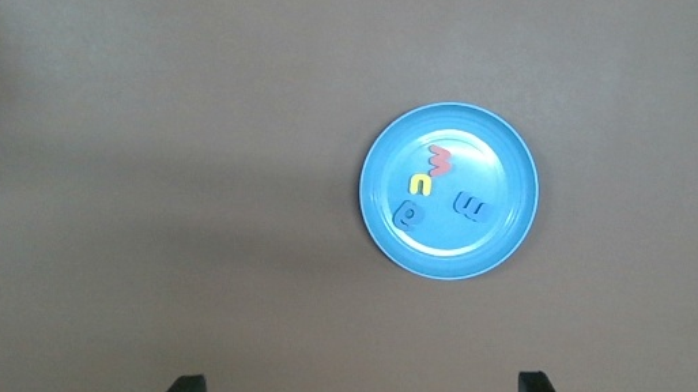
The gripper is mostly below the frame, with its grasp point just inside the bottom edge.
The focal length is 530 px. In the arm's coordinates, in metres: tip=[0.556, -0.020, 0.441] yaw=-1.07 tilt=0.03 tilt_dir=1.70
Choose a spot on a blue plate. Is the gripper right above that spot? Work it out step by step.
Blue plate: pixel (448, 180)
Going straight down, the gripper lands at: (396, 200)
Gap right in the image ≈ 0.059 m
Gap up in the image ≈ 0.022 m
Image right, in the arm's axes = (cos(yaw), sin(yaw)) = (cos(-1.07), sin(-1.07)) = (0.480, -0.877)
Image up, in the arm's axes = (-sin(yaw), cos(yaw)) = (0.877, 0.480)
Move = gap right · image right + gap up · image up = 0.059 · (0.480, -0.877) + 0.022 · (0.877, 0.480) = (0.048, -0.041) m
Target = tip + move = (0.556, -0.020) + (0.048, -0.041) = (0.604, -0.061) m
Length of the move = √(0.048² + (-0.041)²) = 0.063 m
Lined up (within 0.02 m)? 0.063 ≥ 0.02, so no
